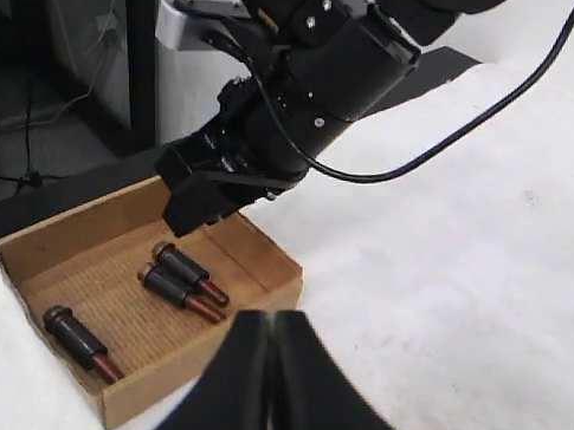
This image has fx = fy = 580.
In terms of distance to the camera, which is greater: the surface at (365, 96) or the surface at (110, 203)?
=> In terms of distance to the camera, between the surface at (365, 96) and the surface at (110, 203) the larger belongs to the surface at (110, 203).
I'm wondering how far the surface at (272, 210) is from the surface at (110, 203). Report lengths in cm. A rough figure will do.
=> A string stretched from the surface at (110, 203) to the surface at (272, 210) would measure 14 cm.
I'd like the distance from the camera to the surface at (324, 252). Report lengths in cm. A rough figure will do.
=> The surface at (324, 252) has a depth from the camera of 48 cm.
